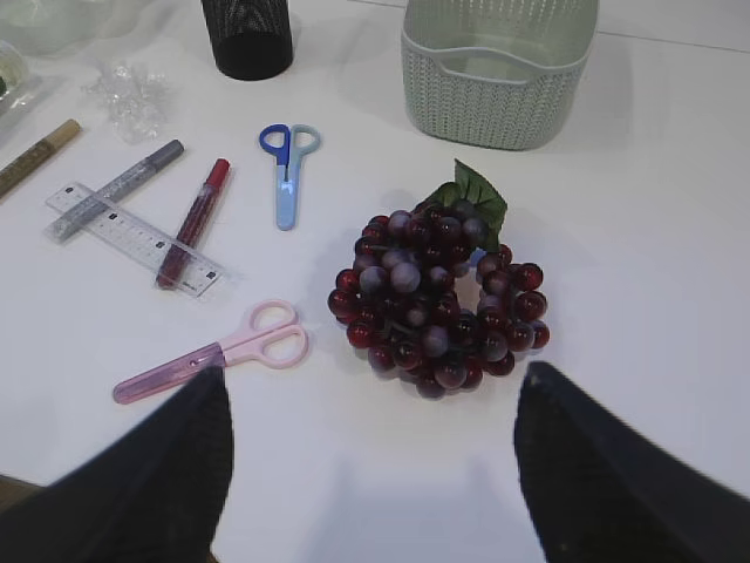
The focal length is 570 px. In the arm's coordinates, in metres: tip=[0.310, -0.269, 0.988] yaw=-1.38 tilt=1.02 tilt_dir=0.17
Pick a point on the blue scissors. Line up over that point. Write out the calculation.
Blue scissors: pixel (290, 153)
Spot straight below the gripper: (353, 543)
Gap right in the picture ≈ -0.054 m
Gap up in the picture ≈ 0.310 m
Picture right, in the arm's axes = (cos(yaw), sin(yaw)) = (cos(-1.38), sin(-1.38)) = (0.190, -0.982)
Picture up, in the arm's axes = (-sin(yaw), cos(yaw)) = (0.982, 0.190)
Move = gap right × picture right + gap up × picture up = -0.054 × (0.190, -0.982) + 0.310 × (0.982, 0.190) = (0.294, 0.112) m
Target = tip + move = (0.310, -0.269) + (0.294, 0.112) = (0.604, -0.157) m
Length of the move = √(0.294² + 0.112²) = 0.315 m
Lined up before moving (within 0.02 m)? 0.315 ≥ 0.02, so no
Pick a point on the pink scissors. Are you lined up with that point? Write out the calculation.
Pink scissors: pixel (249, 343)
Spot straight below the gripper: (353, 543)
Gap right in the picture ≈ -0.069 m
Gap up in the picture ≈ 0.121 m
Picture right, in the arm's axes = (cos(yaw), sin(yaw)) = (cos(-1.38), sin(-1.38)) = (0.190, -0.982)
Picture up, in the arm's axes = (-sin(yaw), cos(yaw)) = (0.982, 0.190)
Move = gap right × picture right + gap up × picture up = -0.069 × (0.190, -0.982) + 0.121 × (0.982, 0.190) = (0.106, 0.091) m
Target = tip + move = (0.310, -0.269) + (0.106, 0.091) = (0.416, -0.178) m
Length of the move = √(0.106² + 0.091²) = 0.140 m
Lined up (within 0.02 m)? 0.140 ≥ 0.02, so no
